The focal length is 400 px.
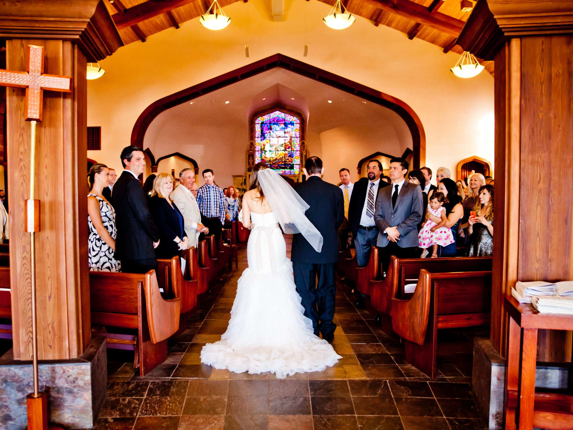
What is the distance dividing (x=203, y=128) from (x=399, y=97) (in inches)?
280

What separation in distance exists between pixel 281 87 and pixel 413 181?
9.69 m

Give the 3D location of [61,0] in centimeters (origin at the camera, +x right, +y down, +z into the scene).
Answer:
(-112, -106, 198)

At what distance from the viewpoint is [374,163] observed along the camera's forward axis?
470 cm

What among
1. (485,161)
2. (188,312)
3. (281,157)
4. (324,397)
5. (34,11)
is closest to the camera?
(34,11)

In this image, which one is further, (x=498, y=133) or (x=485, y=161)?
(x=485, y=161)

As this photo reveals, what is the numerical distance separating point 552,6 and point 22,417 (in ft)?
11.0

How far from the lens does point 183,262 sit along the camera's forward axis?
3723 millimetres

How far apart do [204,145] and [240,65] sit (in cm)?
502

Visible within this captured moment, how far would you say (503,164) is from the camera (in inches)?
84.8

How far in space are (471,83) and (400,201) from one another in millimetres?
6470

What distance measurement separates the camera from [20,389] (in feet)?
6.71

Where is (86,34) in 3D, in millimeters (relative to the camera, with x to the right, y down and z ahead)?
(-1049, -942, 2097)

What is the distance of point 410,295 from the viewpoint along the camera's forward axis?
325 cm

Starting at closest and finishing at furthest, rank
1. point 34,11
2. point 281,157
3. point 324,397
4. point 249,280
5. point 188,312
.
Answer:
point 34,11, point 324,397, point 249,280, point 188,312, point 281,157

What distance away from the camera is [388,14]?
8494 millimetres

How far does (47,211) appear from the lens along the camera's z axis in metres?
2.07

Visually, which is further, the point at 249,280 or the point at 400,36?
the point at 400,36

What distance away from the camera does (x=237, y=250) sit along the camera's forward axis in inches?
285

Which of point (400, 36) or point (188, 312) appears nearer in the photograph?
point (188, 312)

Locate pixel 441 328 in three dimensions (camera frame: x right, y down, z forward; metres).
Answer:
(1.02, 0.75, 2.67)

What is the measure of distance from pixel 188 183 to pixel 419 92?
640 centimetres

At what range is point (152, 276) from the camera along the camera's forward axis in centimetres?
253
